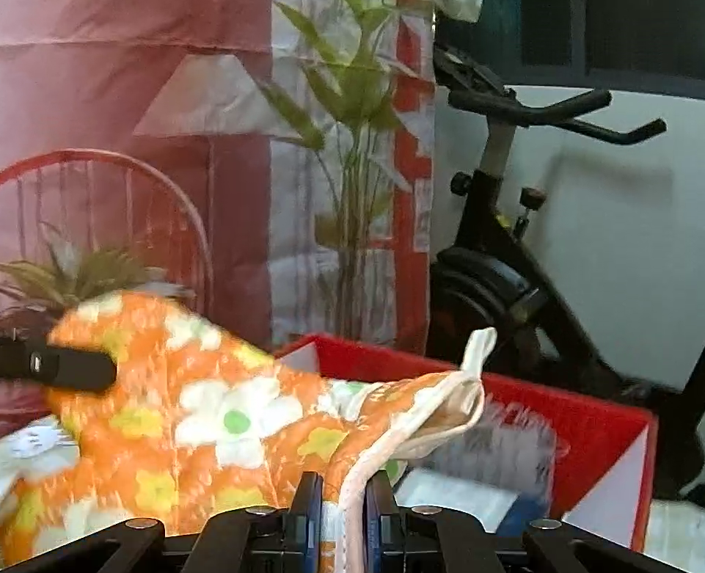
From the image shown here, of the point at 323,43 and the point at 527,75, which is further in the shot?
the point at 527,75

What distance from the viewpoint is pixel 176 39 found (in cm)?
68.1

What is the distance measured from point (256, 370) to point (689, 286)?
1.22 meters

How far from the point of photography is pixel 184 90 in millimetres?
709

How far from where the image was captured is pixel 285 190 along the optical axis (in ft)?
2.86

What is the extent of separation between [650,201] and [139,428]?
126.4 centimetres

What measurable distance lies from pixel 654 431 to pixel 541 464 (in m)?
0.10

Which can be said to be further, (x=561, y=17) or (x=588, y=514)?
(x=561, y=17)

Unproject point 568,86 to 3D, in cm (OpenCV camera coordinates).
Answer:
(57.1, -54.7, 132.3)

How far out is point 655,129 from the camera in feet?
3.38

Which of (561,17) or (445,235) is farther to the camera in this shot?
(561,17)

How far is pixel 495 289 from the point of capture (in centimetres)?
114.4

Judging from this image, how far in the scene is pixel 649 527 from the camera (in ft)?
1.35

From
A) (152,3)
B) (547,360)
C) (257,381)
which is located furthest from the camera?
(547,360)

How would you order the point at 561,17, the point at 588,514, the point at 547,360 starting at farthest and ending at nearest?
the point at 561,17
the point at 547,360
the point at 588,514

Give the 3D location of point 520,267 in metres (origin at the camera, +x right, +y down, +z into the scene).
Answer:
(0.354, -0.046, 1.125)

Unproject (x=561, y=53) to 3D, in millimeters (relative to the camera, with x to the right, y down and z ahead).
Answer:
(582, -670, 1372)

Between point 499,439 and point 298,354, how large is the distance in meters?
0.19

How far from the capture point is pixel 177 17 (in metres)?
0.67

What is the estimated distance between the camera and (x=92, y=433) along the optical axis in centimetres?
17.3

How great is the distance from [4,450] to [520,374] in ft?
3.22

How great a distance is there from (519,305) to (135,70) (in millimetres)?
840

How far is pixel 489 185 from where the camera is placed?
1.14 metres
